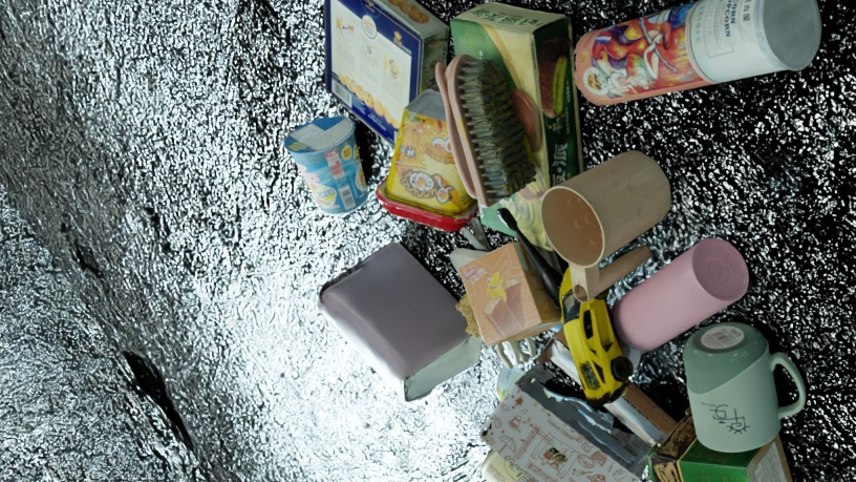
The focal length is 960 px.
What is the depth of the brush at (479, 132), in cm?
94.8
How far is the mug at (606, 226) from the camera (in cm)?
94.3
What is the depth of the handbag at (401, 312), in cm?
131.9
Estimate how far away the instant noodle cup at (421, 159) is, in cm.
108.7
